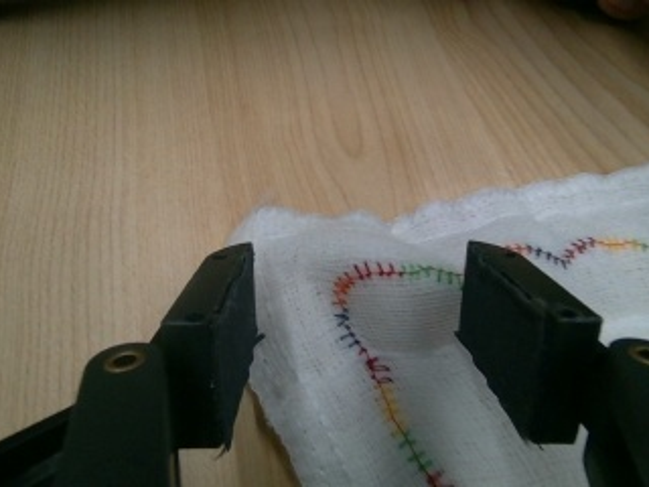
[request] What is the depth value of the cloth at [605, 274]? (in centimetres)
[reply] roughly 12.8 cm
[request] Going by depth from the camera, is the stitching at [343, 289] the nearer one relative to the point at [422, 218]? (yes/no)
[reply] yes
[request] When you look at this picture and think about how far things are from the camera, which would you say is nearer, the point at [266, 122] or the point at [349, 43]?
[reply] the point at [266, 122]
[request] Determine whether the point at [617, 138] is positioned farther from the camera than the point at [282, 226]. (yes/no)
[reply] yes
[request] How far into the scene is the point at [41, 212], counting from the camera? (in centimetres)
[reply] roughly 12.7 cm
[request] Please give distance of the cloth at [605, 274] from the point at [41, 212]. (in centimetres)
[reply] roughly 16.5 cm
